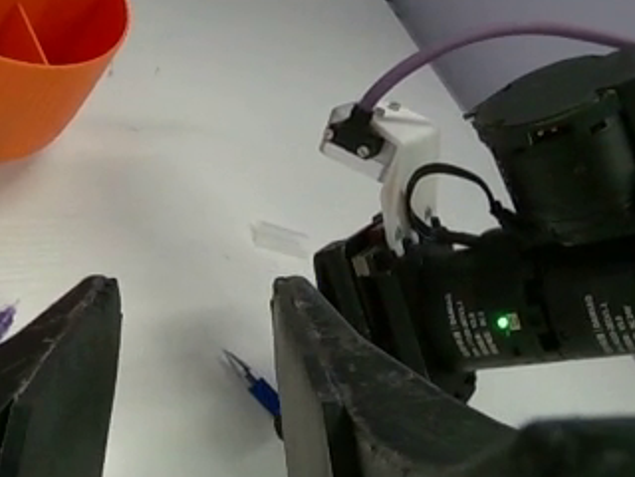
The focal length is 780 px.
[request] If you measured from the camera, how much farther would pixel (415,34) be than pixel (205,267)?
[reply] The depth offset of pixel (415,34) relative to pixel (205,267) is 48 centimetres.
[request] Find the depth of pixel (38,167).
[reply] Along the camera's viewing axis, pixel (38,167) is 43 centimetres out.
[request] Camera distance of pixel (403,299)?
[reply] Pixel (403,299) lies at roughly 34 centimetres from the camera.
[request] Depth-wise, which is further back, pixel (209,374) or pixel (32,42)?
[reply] Looking at pixel (209,374) and pixel (32,42), the one further back is pixel (209,374).
